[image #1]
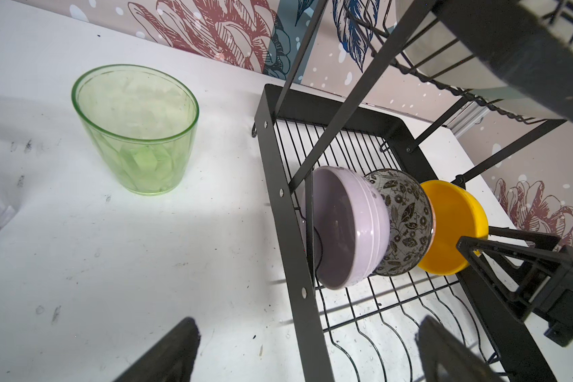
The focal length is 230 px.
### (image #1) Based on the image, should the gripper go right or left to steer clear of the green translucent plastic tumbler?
Right

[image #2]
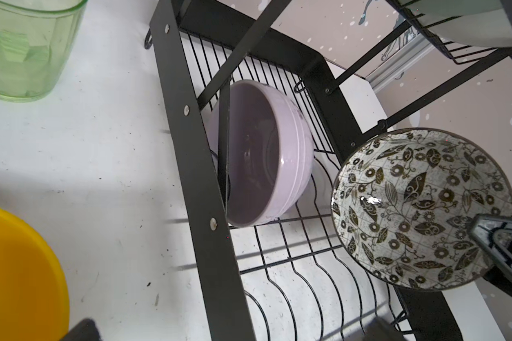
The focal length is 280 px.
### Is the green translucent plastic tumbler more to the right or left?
Left

